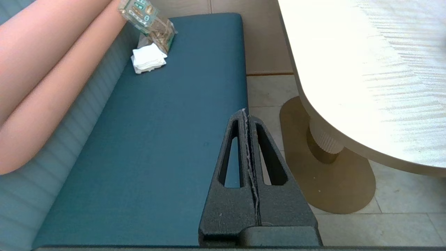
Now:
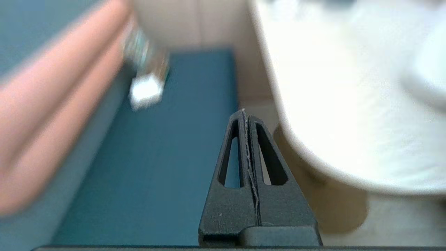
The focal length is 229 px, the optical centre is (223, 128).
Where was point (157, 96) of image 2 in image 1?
[162, 60]
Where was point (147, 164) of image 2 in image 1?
[149, 131]
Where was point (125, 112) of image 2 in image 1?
[128, 75]
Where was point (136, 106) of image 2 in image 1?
[139, 69]
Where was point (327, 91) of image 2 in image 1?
[356, 53]
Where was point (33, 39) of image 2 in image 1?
out of view
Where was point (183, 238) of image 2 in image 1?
[185, 210]
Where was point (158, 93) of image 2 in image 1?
[162, 57]
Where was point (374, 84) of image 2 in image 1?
[414, 45]
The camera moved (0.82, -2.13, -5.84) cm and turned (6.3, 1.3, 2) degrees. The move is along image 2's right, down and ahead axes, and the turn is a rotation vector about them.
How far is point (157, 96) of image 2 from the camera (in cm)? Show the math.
Match in image 1: (162, 60)
Lens distortion: small
Corrected for the turn = (162, 60) rotated by (-6.3, -1.3, -2) degrees = (156, 88)
Shift in y = 88 - 96 = -8 px, too small to triangulate
Depth ≈ 101.0 cm
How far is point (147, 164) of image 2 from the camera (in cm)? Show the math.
Match in image 1: (149, 131)
Lens distortion: small
Corrected for the turn = (149, 131) rotated by (-6.3, -1.3, -2) degrees = (143, 159)
Shift in y = 159 - 164 = -5 px, too small to triangulate
Depth ≈ 75.8 cm
